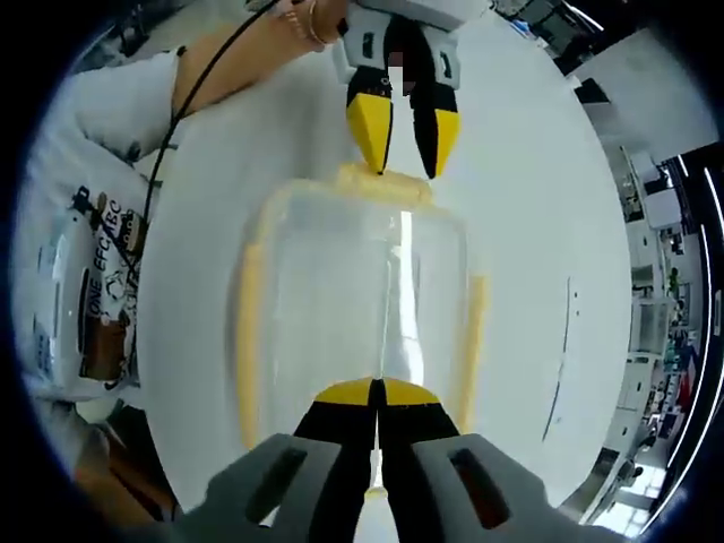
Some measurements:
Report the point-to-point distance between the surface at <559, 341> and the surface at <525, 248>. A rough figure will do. Estimated: 170 millimeters.
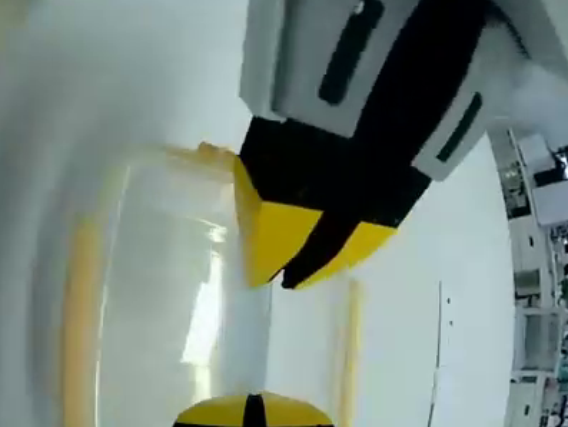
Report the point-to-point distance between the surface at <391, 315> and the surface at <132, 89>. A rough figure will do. Estimated: 342 millimeters.
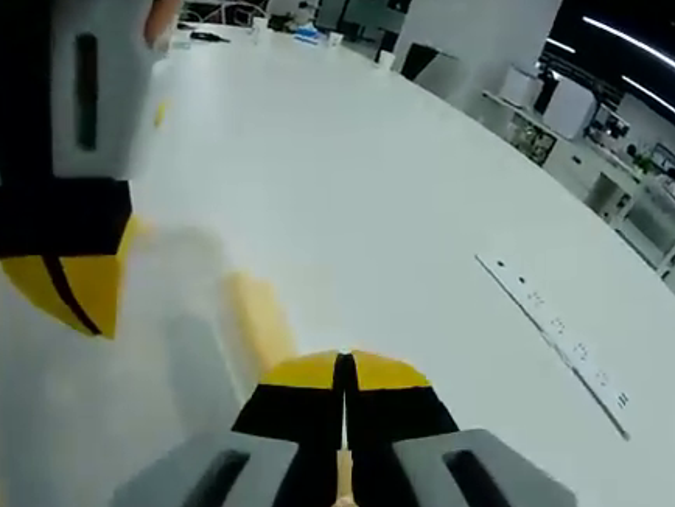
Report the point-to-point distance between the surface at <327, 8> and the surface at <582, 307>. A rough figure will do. Estimated: 6234 millimeters.
